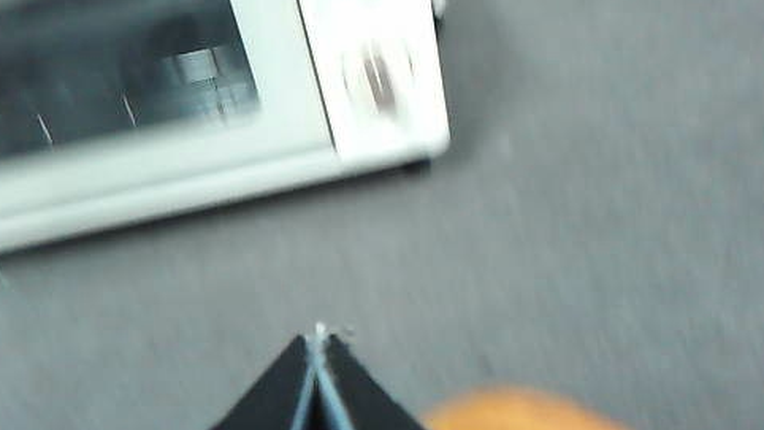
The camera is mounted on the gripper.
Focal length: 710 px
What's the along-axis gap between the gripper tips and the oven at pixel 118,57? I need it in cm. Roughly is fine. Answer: approx. 25 cm
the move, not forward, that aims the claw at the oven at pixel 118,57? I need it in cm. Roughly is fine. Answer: left by 10 cm, up by 1 cm
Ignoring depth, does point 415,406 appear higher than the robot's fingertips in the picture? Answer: no
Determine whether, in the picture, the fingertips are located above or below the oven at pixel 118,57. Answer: below
